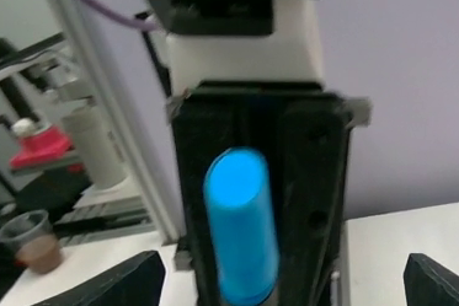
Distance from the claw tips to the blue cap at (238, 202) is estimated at 4 cm.
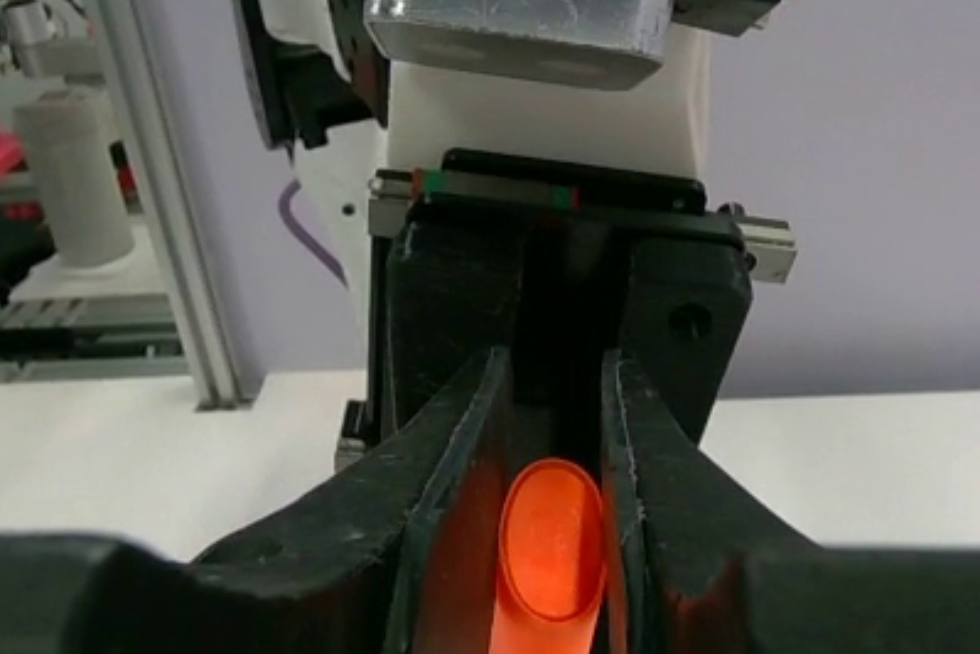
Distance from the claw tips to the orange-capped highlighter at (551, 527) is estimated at 3 cm.
